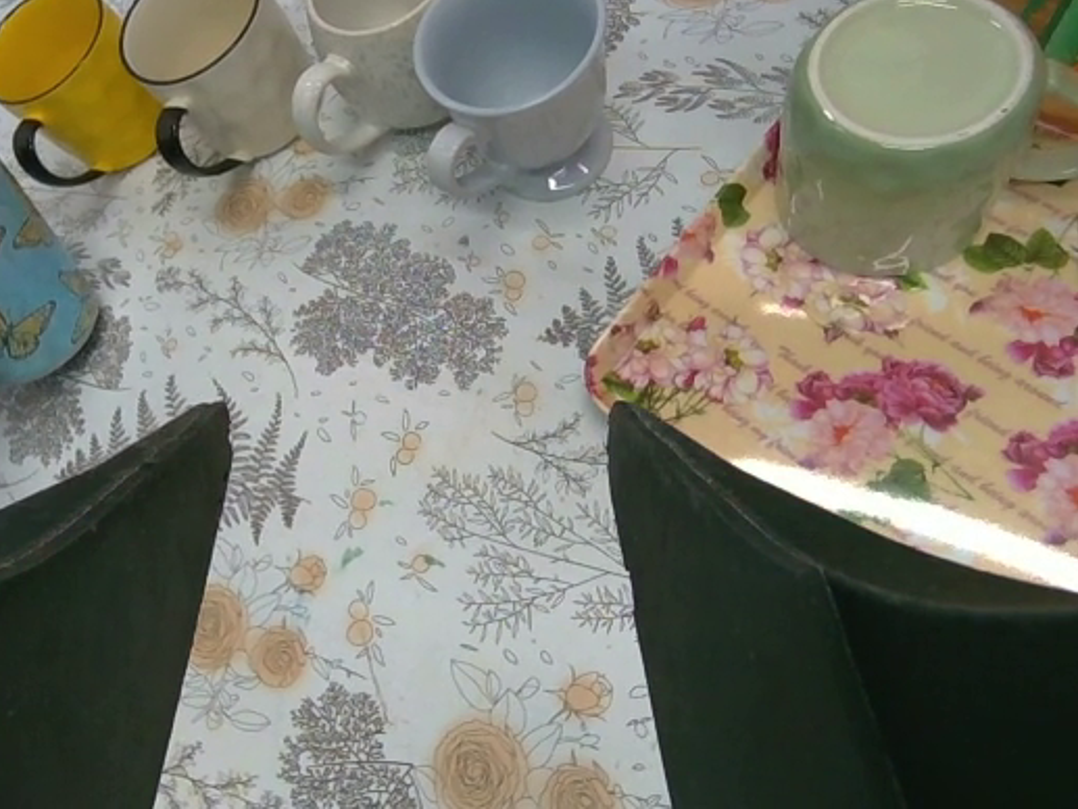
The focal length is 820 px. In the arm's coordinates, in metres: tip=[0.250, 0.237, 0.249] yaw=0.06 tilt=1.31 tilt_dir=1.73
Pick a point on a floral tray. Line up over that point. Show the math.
Floral tray: pixel (916, 403)
Spot straight below the gripper: (607, 575)
Error right in the picture ≈ 0.131 m
Error up in the picture ≈ 0.061 m
Picture right, in the arm's axes = (cos(yaw), sin(yaw)) = (cos(0.06), sin(0.06)) = (0.998, 0.060)
Picture up, in the arm's axes = (-sin(yaw), cos(yaw)) = (-0.060, 0.998)
Move = error right × picture right + error up × picture up = 0.131 × (0.998, 0.060) + 0.061 × (-0.060, 0.998) = (0.127, 0.069) m
Goal = tip + move = (0.250, 0.237) + (0.127, 0.069) = (0.377, 0.306) m
Length of the move = √(0.127² + 0.069²) = 0.145 m
Lined up already (within 0.02 m)? 0.145 ≥ 0.02, so no
